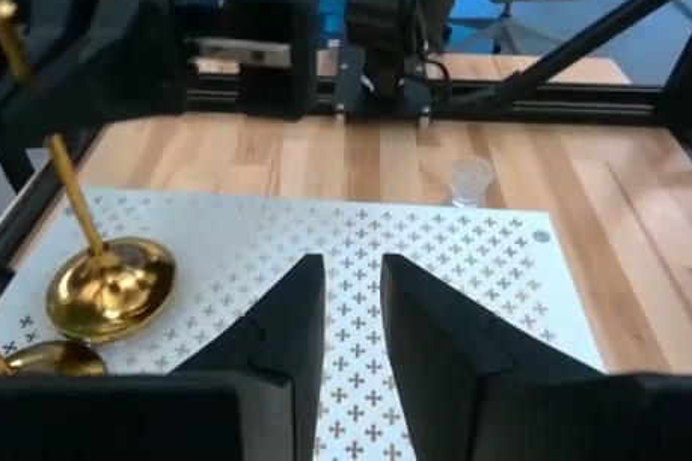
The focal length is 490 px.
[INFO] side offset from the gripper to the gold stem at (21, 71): Left: 12.6 centimetres
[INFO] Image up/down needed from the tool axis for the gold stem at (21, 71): Up
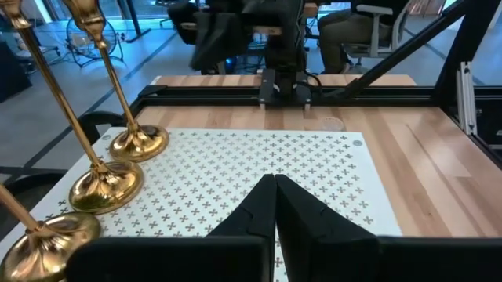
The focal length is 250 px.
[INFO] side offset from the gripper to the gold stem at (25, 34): Left: 16.3 centimetres
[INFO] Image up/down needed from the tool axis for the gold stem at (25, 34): Up
